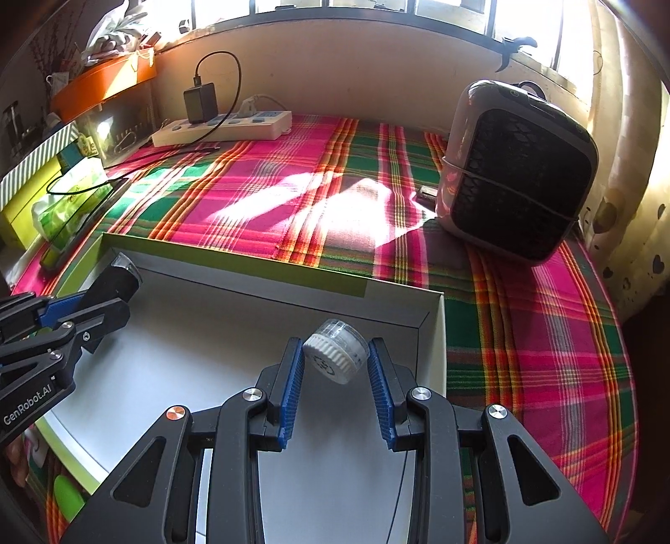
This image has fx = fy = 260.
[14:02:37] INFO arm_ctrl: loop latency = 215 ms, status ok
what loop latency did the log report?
the log reported a loop latency of 215 ms.
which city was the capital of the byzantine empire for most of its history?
it was constantinople, which is now istanbul.
Depth of the small white ribbed-cap jar @ (337, 356) from the viewer?
10.4 centimetres.
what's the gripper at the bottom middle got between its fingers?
it has a small white round container with a ribbed edge between its blue-padded fingers.
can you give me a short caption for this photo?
robot grippers work over a shallow white box on a bright plaid tablecloth by a sunny window.
Give me the depth of point (433, 383).
9.9 centimetres.
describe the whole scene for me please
a table by a window is covered with a pink, green and yellow plaid cloth, with a shallow white box with green edging on it. black robot grippers reach in from the bottom and left. behind the box there's a power strip with a black adapter plugged in, and a dark boxy device stands to the right near a curtain.
